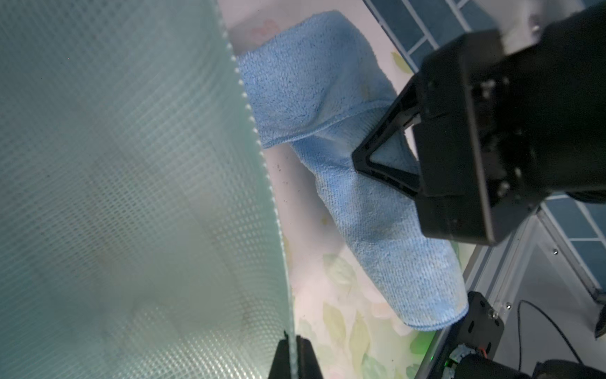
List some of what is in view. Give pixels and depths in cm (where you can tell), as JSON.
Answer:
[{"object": "blue cloth", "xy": [328, 92], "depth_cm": 15.5}, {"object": "mesh", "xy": [109, 165]}]

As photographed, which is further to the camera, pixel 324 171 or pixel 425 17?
pixel 425 17

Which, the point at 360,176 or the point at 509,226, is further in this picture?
the point at 360,176

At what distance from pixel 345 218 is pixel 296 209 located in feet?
0.232

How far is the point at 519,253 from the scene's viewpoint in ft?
1.240

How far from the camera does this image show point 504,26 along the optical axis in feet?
0.264

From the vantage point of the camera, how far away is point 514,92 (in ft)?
0.271

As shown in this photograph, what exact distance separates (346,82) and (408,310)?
0.150m

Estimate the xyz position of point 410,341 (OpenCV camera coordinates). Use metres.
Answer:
(0.126, 0.167, 0.269)

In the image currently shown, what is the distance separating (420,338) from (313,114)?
10.96 inches

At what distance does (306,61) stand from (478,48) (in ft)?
0.325

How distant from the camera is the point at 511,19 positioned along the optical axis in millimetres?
79

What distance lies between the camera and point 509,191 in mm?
82

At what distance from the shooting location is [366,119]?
0.162 m

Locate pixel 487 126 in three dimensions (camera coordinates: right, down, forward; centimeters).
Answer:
(5.7, -1.8, 7.7)

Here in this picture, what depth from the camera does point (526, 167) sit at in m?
0.083

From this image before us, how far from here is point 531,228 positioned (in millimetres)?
402

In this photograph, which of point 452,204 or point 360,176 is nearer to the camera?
point 452,204
